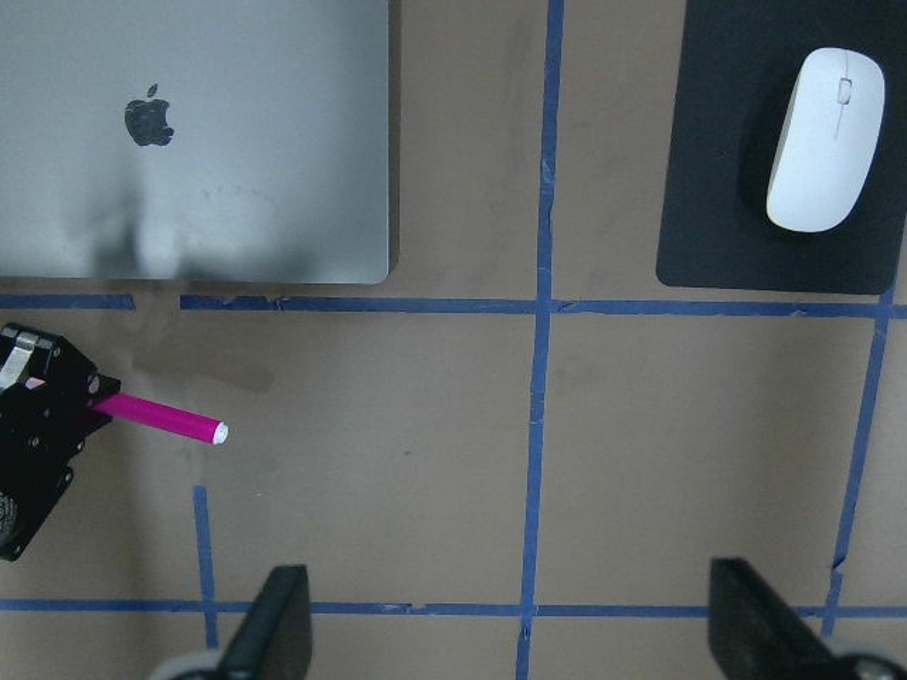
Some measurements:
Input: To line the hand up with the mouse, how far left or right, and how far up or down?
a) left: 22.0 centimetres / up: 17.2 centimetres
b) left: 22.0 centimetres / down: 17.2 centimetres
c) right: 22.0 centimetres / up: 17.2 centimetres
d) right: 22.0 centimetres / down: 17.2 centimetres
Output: c
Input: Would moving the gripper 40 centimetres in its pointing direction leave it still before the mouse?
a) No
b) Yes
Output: a
